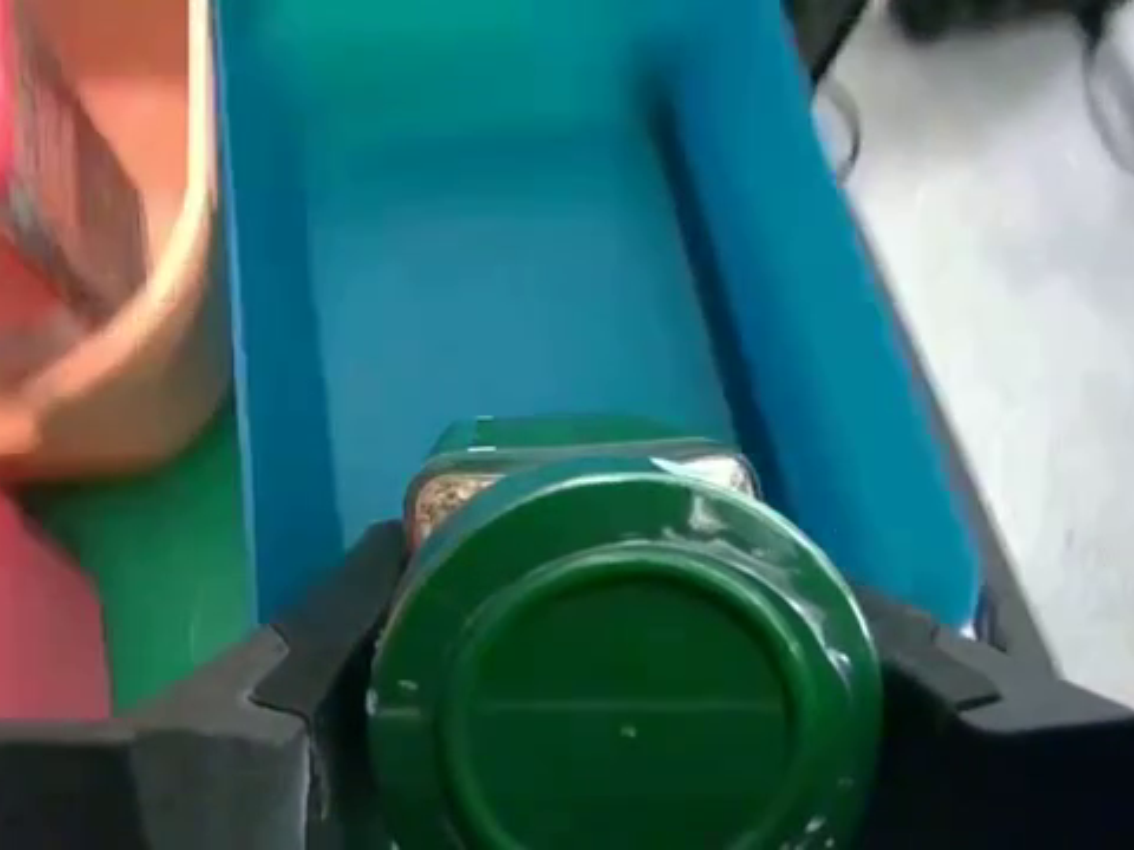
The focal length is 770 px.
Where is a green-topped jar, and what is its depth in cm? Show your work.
Pixel: (620, 685)
Opposite edges: (381, 633), (870, 633)
Span in the image = 870 - 381 = 489 px
Physical span ≈ 3.8 cm
Depth = focal length · physical span / span in the image = 770 · 3.8 / 489 = 6.0 cm
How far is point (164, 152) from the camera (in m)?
0.230
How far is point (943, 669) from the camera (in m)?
0.066
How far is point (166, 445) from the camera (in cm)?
18.5
